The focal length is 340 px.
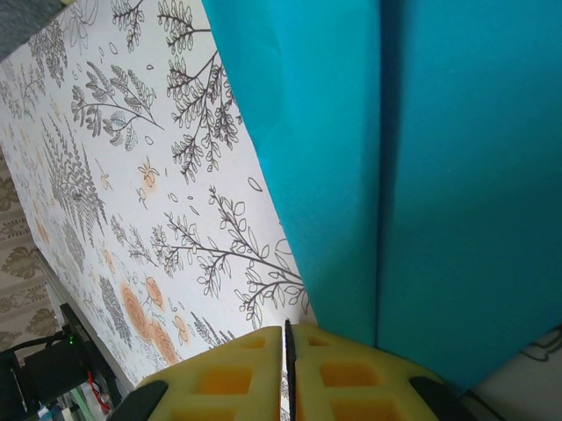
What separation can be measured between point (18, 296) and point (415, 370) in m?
0.81

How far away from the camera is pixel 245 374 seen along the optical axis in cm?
6.9

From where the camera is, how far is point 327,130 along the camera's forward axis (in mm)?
62

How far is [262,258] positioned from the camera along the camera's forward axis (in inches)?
3.80

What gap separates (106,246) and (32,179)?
0.25 metres

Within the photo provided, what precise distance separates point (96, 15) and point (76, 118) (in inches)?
3.04

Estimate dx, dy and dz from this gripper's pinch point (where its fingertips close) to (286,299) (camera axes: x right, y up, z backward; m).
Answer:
(0.000, 0.011, -0.001)

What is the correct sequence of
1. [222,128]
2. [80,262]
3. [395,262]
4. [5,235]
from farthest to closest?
[5,235], [80,262], [222,128], [395,262]

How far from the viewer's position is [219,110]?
9.1 centimetres

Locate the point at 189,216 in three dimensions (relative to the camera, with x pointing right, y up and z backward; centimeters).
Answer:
(-3.4, -0.2, -12.2)

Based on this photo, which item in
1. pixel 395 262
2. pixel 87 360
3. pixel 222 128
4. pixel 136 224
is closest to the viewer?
pixel 395 262

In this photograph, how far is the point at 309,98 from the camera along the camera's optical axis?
6.2 cm

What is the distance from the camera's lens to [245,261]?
104 millimetres

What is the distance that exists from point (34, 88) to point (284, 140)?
10.26 inches

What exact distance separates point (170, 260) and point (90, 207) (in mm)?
115

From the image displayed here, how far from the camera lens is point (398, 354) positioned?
0.07 meters

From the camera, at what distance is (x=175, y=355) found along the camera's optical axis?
0.608ft

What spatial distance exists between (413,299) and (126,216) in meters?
0.15

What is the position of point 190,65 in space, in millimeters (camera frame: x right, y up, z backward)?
(-26, 40, -94)

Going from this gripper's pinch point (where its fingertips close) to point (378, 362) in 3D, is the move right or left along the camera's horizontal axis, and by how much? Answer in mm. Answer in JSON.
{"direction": "right", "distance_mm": 18}

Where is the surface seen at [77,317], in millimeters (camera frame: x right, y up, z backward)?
(-282, -148, -465)

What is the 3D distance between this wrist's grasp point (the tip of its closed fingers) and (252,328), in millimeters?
23

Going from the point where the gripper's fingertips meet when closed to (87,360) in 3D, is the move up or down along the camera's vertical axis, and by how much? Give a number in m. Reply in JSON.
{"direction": "down", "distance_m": 0.153}

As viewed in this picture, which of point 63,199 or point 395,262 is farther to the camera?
point 63,199

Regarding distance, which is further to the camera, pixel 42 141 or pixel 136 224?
pixel 42 141

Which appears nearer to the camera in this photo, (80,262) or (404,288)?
(404,288)

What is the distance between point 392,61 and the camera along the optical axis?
2.01 inches
